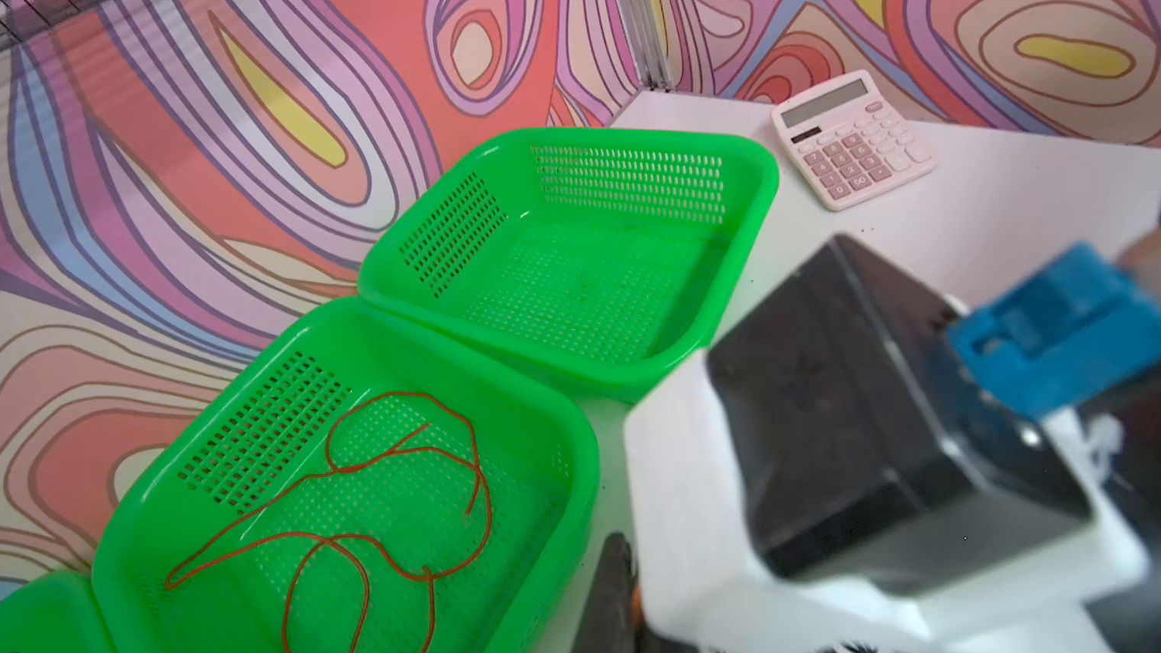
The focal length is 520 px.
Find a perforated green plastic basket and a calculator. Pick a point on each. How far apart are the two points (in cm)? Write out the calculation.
Perforated green plastic basket: at (571, 252), depth ≈ 58.9 cm
Calculator: at (857, 150), depth ≈ 53.7 cm
Gap in the image plane ≈ 31.9 cm
Depth gap = 58.9 - 53.7 = 5.2 cm
Total distance = √(gap in the image plane² + depth gap²) = √(31.9² + 5.2²) = 32.3 cm
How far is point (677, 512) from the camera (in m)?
0.061
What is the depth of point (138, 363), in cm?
44.1
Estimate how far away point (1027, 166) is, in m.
0.487
